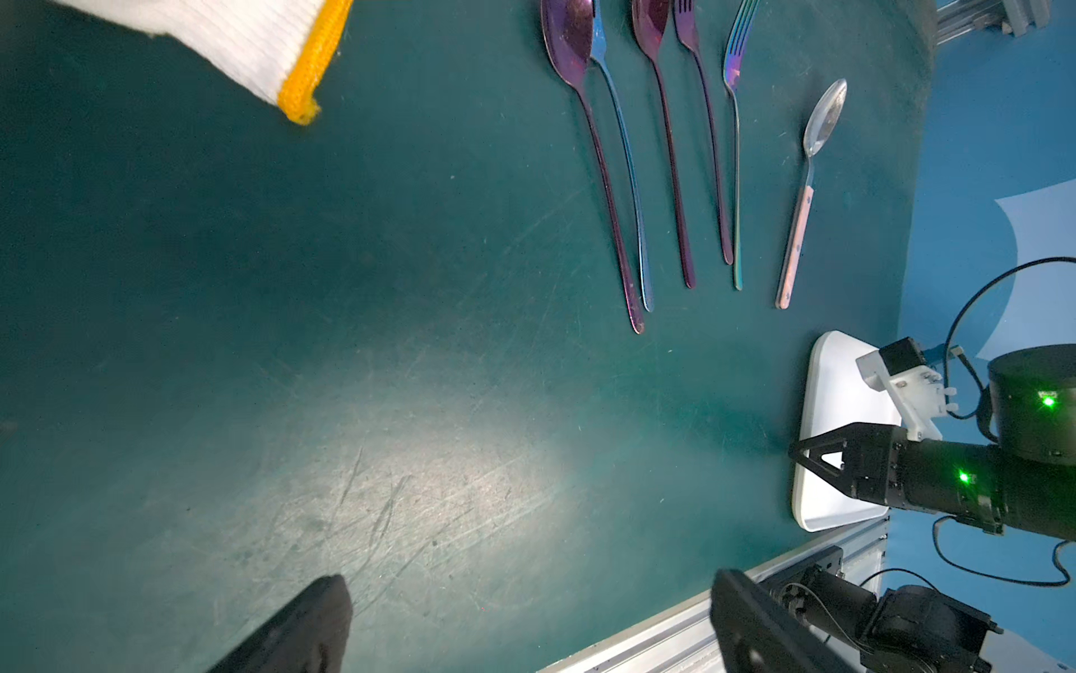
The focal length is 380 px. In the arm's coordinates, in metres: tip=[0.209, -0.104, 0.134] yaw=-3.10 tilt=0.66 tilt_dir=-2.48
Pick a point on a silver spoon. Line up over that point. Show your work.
Silver spoon: at (796, 232)
Spot straight below the gripper: (407, 431)
Gap right in the image ≈ 0.387 m
Gap up in the image ≈ 0.130 m
Image right, in the arm's axes = (cos(yaw), sin(yaw)) = (cos(-3.10), sin(-3.10)) = (-0.999, -0.042)
Image up, in the arm's axes = (-sin(yaw), cos(yaw)) = (0.042, -0.999)
Move = gap right * image right + gap up * image up = 0.387 * (-0.999, -0.042) + 0.130 * (0.042, -0.999) = (-0.381, -0.146) m
New position = tip + move = (0.209, -0.104) + (-0.381, -0.146) = (-0.172, -0.250) m
Distance to move = sqrt((-0.381)^2 + (-0.146)^2) = 0.408 m
Already lined up (within 0.02 m)? 0.408 >= 0.02, so no
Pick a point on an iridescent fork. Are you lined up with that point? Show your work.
Iridescent fork: at (737, 70)
Spot straight below the gripper: (407, 431)
Gap right in the image ≈ 0.277 m
Gap up in the image ≈ 0.245 m
Image right, in the arm's axes = (cos(yaw), sin(yaw)) = (cos(-3.10), sin(-3.10)) = (-0.999, -0.042)
Image up, in the arm's axes = (-sin(yaw), cos(yaw)) = (0.042, -0.999)
Move = gap right * image right + gap up * image up = 0.277 * (-0.999, -0.042) + 0.245 * (0.042, -0.999) = (-0.266, -0.256) m
New position = tip + move = (0.209, -0.104) + (-0.266, -0.256) = (-0.057, -0.360) m
Distance to move = sqrt((-0.266)^2 + (-0.256)^2) = 0.369 m
Lined up (within 0.02 m)? 0.369 >= 0.02, so no
